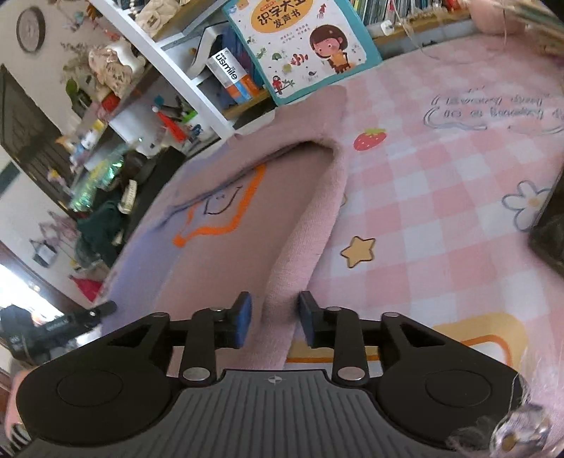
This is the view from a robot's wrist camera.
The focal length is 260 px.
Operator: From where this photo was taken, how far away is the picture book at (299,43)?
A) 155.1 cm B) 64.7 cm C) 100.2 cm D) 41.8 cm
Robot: D
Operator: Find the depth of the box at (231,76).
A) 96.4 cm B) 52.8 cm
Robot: B
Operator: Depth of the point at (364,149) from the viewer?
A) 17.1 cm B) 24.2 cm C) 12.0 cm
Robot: B
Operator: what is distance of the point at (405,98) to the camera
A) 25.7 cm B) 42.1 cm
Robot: A
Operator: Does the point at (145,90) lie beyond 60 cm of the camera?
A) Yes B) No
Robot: A
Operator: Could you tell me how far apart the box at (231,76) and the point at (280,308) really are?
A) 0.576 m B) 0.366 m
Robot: A
